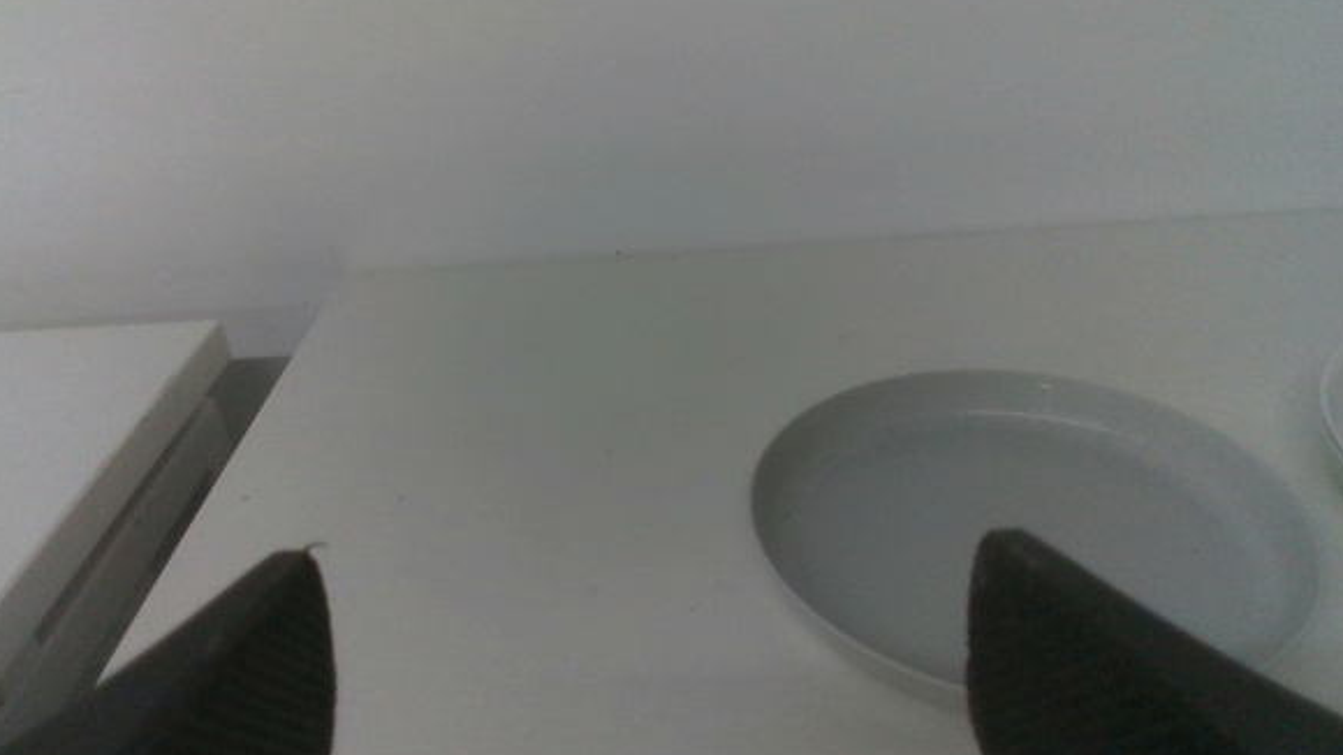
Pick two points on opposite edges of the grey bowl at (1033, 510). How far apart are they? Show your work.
Actual size ≈ 18.1 cm
Edge pixels: (763, 545), (1291, 497)
Size in pixels = √((1291 - 763)² + (545 - 497)²) = 530 px
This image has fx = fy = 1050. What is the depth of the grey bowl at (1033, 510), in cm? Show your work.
Depth = focal length × actual size / size in pixels = 1050 × 18.1 / 530 = 35.9 cm
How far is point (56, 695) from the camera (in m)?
0.419
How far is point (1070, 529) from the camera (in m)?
0.375
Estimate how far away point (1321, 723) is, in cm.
7.6
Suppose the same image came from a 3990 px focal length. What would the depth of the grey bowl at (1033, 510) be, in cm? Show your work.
Depth = focal length × actual size / size in pixels = 3990 × 18.1 / 530 = 136.3 cm
